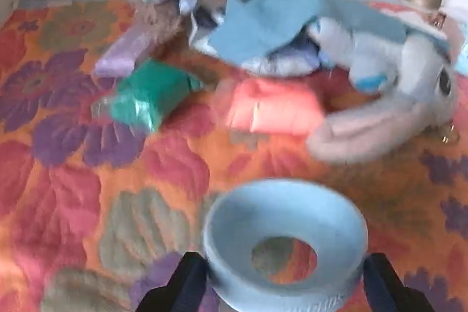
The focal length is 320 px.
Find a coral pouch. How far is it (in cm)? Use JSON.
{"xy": [272, 105], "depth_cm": 18.5}
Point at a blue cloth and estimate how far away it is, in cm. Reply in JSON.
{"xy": [284, 25], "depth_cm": 16.2}
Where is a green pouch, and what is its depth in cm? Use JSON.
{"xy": [147, 94], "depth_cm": 17.1}
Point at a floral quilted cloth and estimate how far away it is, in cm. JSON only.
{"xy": [20, 159], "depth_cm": 15.9}
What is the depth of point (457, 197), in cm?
18.2
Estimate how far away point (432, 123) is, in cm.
18.2
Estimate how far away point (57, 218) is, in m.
0.139
